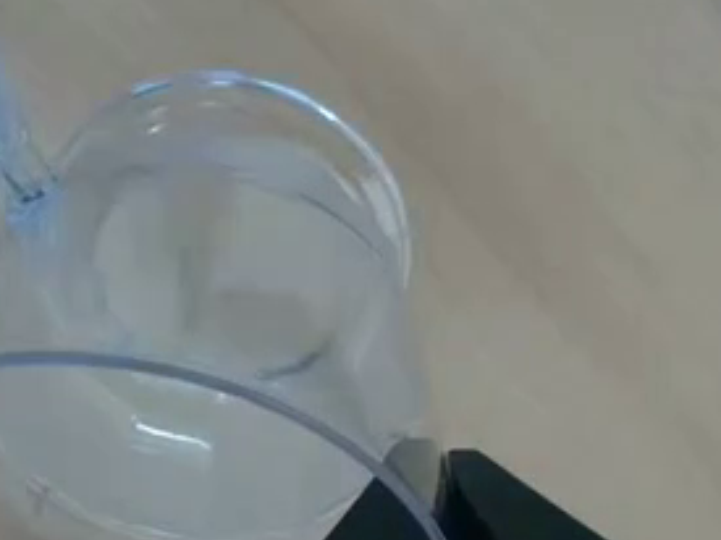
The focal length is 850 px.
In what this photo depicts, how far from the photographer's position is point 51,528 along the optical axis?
25.7 centimetres

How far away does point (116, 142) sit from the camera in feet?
0.605

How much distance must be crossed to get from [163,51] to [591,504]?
0.145 meters

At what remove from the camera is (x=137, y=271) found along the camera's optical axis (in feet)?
0.603

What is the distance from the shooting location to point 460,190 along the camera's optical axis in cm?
18.9

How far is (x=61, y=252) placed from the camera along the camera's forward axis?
186mm

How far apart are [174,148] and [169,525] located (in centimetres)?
8.6

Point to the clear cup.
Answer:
[111, 436]

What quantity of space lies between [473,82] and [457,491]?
0.114 meters

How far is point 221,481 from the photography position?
0.192m

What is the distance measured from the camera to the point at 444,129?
186 mm

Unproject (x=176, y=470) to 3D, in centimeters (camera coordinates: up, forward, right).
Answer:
(-4.6, 19.2, -4.2)

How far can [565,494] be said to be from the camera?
0.206m

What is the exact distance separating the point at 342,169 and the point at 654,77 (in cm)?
7.0

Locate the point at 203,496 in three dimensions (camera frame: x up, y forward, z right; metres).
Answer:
(-0.052, 0.193, -0.036)
